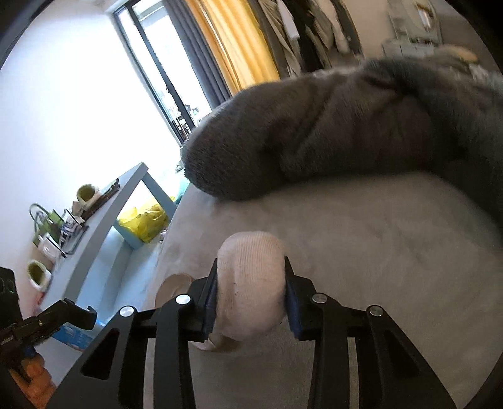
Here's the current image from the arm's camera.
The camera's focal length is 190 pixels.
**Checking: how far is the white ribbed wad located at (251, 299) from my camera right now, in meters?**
0.085 m

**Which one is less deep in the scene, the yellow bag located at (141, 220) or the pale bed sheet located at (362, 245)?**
the pale bed sheet

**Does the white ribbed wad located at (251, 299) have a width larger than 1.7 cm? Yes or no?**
yes

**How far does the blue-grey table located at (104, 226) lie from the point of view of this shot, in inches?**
19.0 in

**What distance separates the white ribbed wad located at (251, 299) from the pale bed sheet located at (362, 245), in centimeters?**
13.1 cm

